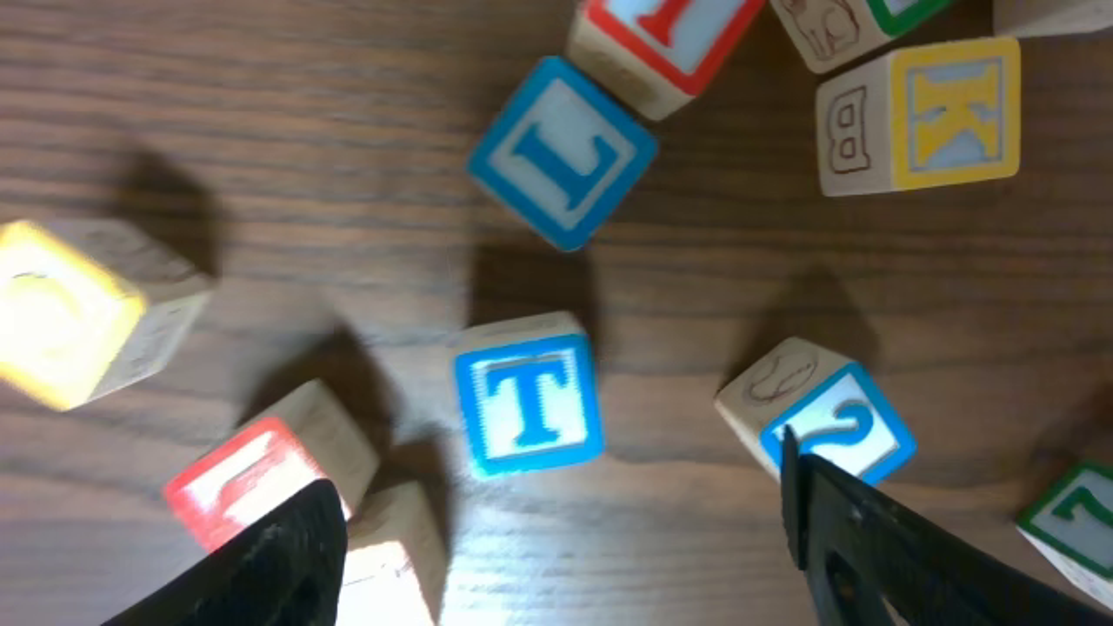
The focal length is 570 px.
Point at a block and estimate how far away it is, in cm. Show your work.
Pixel: (566, 150)
Edges: (504, 109), (620, 201)
Size in the image = sqrt((620 - 504)**2 + (201 - 109)**2) = 148 px
Real size ~ 3.1 cm
Distance from the camera = focal length * real size / size in the image = 570 * 3.1 / 148 = 11.9 cm
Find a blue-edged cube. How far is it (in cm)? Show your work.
Pixel: (524, 357)
Edges: (461, 407), (593, 383)
Size in the image = sqrt((593 - 461)**2 + (407 - 383)**2) = 134 px
Real size ~ 3.0 cm
Distance from the camera = focal length * real size / size in the image = 570 * 3.0 / 134 = 12.8 cm
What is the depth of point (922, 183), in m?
0.126
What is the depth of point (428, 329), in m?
0.152
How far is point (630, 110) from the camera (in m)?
0.147
